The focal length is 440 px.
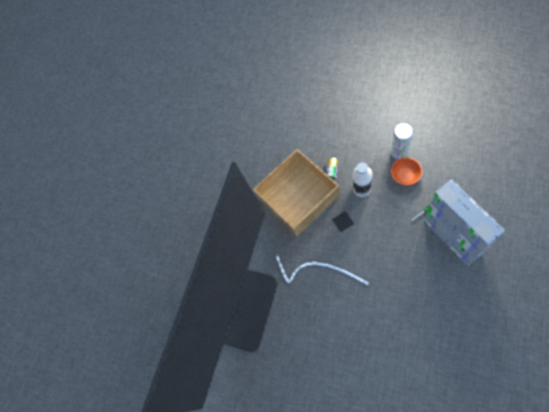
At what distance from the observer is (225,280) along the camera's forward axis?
1.079 meters

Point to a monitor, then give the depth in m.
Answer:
(214, 304), 1.046 m

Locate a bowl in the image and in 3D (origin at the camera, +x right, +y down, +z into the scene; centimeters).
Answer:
(406, 171), at (40.4, -10.6, 132.3)

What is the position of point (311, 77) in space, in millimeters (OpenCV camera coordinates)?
(129, -450, 1517)

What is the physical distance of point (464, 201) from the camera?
1043 mm

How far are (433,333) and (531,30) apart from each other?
1.056m

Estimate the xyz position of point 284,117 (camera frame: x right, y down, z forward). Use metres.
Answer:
(0.035, -0.300, 1.477)

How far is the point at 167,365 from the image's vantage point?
871mm

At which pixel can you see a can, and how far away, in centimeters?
[401, 141], 123.6 centimeters

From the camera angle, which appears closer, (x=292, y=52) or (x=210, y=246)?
(x=210, y=246)

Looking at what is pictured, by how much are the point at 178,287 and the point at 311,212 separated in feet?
1.518

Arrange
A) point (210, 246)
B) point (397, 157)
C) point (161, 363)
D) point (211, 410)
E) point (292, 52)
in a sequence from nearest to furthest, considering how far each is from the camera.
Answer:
point (161, 363) < point (210, 246) < point (211, 410) < point (397, 157) < point (292, 52)

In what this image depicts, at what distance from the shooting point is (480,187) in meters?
1.266

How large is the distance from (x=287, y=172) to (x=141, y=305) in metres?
0.605

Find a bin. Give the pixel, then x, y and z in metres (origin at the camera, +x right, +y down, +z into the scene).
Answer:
(297, 192), at (0.072, -0.043, 1.366)

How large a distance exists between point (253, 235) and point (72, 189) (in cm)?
72.5

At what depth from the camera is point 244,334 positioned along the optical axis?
4.042 ft

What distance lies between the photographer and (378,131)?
1393 millimetres

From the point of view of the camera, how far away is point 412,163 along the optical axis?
1.314 metres

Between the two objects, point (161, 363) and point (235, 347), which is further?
point (235, 347)

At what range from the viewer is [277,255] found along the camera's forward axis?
51.33 inches
